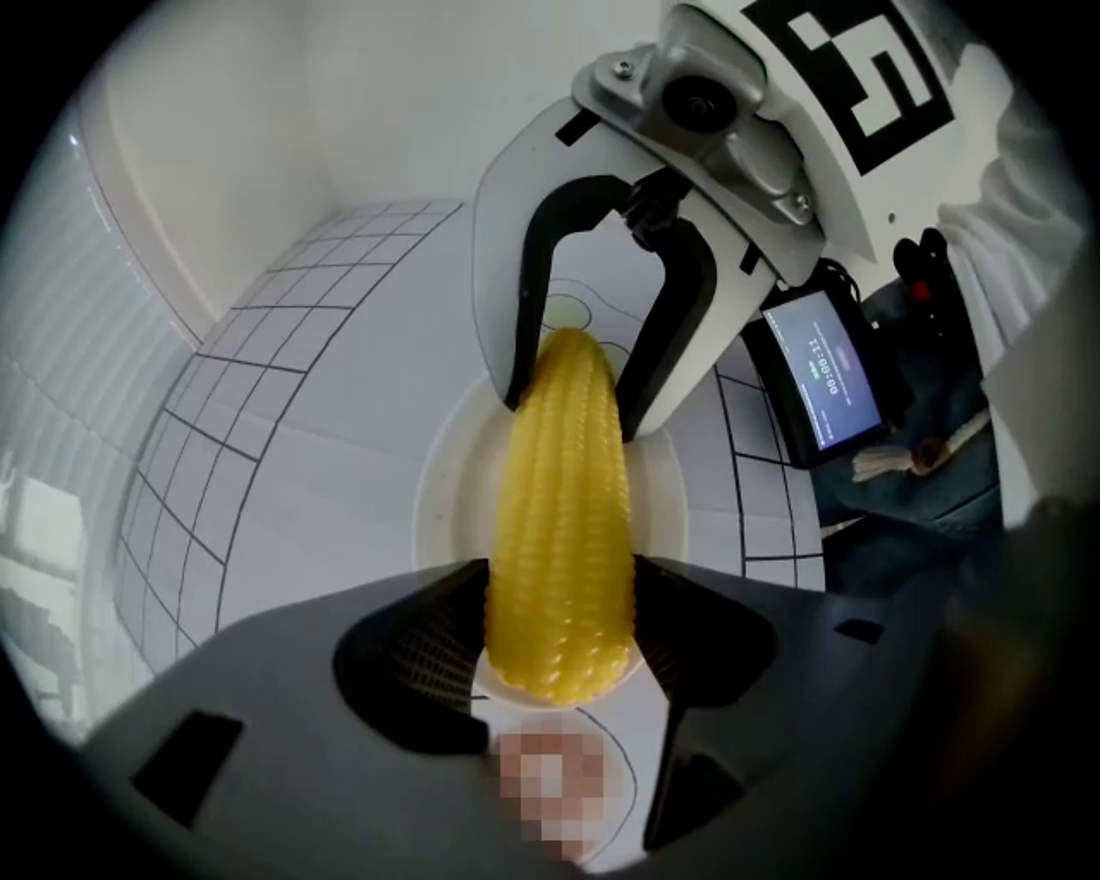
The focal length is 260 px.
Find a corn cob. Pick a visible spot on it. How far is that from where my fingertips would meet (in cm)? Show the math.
Where the fingertips would meet: at (572, 554), depth ≈ 11.0 cm
Corn cob: at (559, 609), depth ≈ 6.3 cm
Ahead = object depth - fingertip depth = 6.3 - 11.0 = -4.7 cm
Right of the fingertips ≈ -0.7 cm
Down from the fingertips ≈ -0.6 cm
Distance = √(ahead² + right² + down²) = √((-4.7)² + (-0.7)² + (-0.6)²) = 4.8 cm
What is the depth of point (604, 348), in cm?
17.3
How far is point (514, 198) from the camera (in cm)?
6.1
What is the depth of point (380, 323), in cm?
16.0
